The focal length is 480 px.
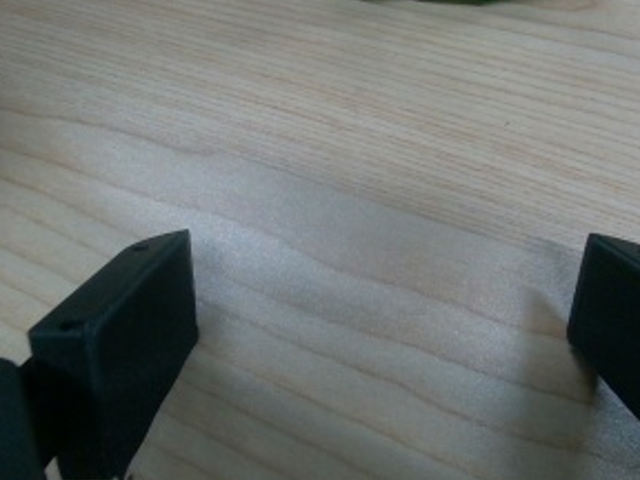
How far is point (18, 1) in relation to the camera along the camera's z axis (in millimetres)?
156

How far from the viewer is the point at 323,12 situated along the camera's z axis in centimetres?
15.1

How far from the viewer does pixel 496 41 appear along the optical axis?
0.469ft

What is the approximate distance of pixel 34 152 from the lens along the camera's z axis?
12.8 cm

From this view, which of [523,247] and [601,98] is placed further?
[601,98]

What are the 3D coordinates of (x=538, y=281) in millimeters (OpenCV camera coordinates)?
(49, 9, 107)

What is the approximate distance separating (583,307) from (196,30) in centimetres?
13.1

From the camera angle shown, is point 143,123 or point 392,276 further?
point 143,123

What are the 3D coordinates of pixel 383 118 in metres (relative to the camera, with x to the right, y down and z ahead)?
(0.017, -0.033, 0.130)

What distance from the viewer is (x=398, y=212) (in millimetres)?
117

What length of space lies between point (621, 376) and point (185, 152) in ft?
0.35

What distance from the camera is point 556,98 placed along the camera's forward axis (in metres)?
0.13

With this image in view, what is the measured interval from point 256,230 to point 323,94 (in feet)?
0.15

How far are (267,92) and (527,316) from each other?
89 mm

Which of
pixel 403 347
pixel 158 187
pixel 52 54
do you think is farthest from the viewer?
pixel 52 54

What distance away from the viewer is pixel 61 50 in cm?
14.6

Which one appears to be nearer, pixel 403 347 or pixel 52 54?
pixel 403 347

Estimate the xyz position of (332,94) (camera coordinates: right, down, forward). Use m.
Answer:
(0.004, -0.041, 0.135)

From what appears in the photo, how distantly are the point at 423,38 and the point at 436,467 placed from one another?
0.385 feet

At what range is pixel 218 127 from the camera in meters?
0.13

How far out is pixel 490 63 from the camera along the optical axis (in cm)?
13.9

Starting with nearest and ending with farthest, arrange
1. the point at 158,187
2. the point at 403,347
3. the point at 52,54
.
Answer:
the point at 403,347 → the point at 158,187 → the point at 52,54

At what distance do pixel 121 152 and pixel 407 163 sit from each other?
7.5cm
